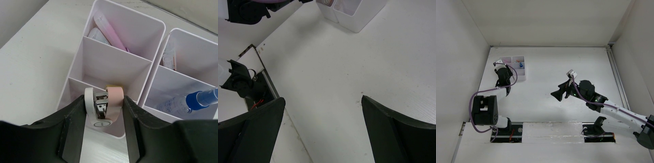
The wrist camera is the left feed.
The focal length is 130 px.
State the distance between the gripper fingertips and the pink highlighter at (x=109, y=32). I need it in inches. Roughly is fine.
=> Around 4 inches to the pink highlighter at (x=109, y=32).
